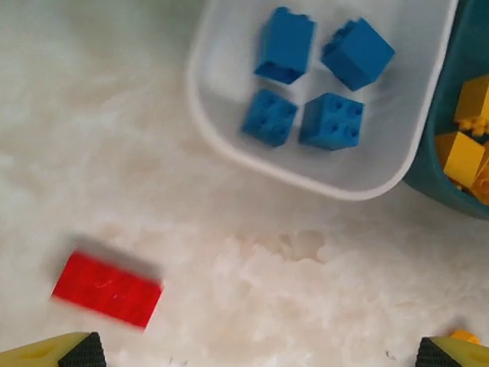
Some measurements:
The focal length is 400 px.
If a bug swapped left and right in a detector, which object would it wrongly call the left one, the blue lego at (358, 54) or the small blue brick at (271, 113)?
the blue lego
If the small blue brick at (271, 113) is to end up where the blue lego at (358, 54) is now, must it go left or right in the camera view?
right
